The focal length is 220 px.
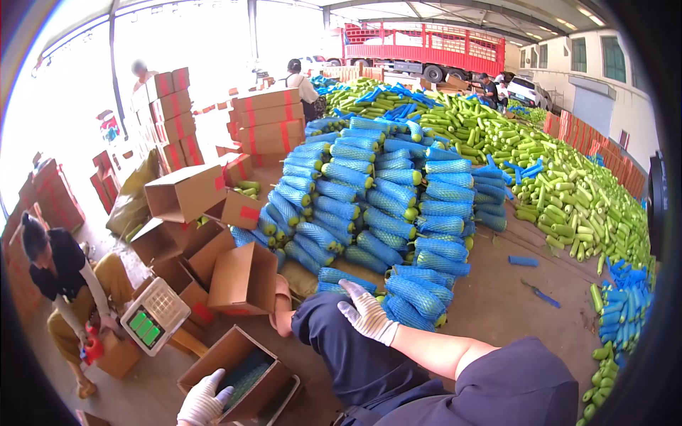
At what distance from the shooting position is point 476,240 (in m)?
1.036

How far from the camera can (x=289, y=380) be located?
1.722 ft

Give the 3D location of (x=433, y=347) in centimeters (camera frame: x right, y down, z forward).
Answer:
(17.4, 24.2, 28.5)

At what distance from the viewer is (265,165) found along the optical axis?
1790 mm

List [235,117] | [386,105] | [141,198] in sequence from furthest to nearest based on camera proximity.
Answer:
[386,105] > [235,117] > [141,198]

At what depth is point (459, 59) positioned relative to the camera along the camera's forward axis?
4.768 meters

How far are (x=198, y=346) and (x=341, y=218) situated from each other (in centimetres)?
83.0

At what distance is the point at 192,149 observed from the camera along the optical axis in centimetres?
138.6

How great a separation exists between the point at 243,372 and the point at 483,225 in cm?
139.4

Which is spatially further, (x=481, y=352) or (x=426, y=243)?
(x=426, y=243)

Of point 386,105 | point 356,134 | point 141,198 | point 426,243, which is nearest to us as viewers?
point 426,243

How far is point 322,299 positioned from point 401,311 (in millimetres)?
318

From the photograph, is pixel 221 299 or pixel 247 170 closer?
pixel 221 299

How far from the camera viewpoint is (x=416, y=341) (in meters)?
0.320

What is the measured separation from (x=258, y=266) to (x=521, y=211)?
1627 millimetres

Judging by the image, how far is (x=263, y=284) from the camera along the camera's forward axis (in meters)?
0.765

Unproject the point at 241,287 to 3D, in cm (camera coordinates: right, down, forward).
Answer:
(-30.2, 27.3, 65.0)

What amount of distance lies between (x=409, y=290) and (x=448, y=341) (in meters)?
0.370

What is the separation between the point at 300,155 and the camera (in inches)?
47.41

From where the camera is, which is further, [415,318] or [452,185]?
[452,185]

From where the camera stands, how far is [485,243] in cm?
100.7

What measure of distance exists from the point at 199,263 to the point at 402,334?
2.639 ft

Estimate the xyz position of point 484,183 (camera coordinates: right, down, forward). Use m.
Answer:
(0.898, -0.135, 1.059)
